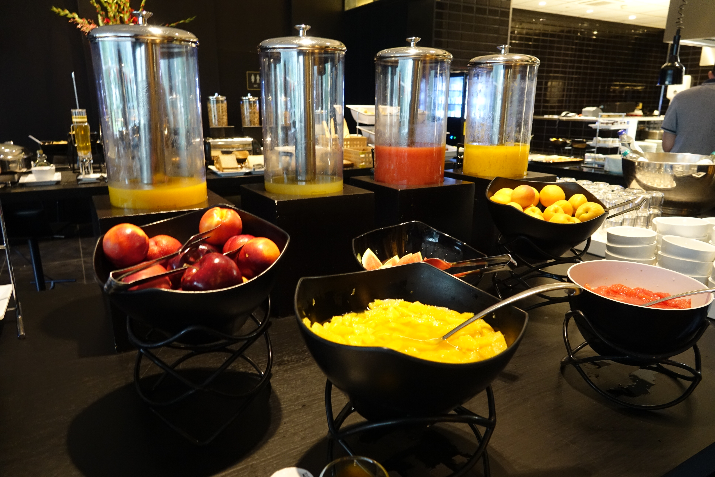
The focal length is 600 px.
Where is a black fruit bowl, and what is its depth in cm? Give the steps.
Location: (394, 368)
Edges: (297, 319), (508, 362)
Apparent size = sqrt((508 - 297)^2 + (362 - 319)^2) = 215 px
Actual size ≈ 28.5 cm
Depth = focal length * actual size / apparent size = 600 * 28.5 / 215 = 79.5 cm
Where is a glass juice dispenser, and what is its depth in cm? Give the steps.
Location: (149, 114)
Edges: (135, 11), (162, 207)
Apparent size = sqrt((162 - 135)^2 + (207 - 11)^2) = 198 px
Actual size ≈ 43.1 cm
Depth = focal length * actual size / apparent size = 600 * 43.1 / 198 = 130.6 cm
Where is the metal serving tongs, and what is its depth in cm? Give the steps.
Location: (125, 272)
Edges: (105, 289), (218, 226)
Apparent size = sqrt((218 - 105)^2 + (289 - 226)^2) = 129 px
Actual size ≈ 18.9 cm
Depth = focal length * actual size / apparent size = 600 * 18.9 / 129 = 87.9 cm
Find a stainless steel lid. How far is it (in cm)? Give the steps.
Location: (141, 31)
Edges: (91, 30), (197, 38)
Apparent size = sqrt((197 - 91)^2 + (38 - 30)^2) = 106 px
Actual size ≈ 21.8 cm
Depth = focal length * actual size / apparent size = 600 * 21.8 / 106 = 123.4 cm
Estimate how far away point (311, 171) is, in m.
1.506
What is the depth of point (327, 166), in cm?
153.1
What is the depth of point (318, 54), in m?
1.426
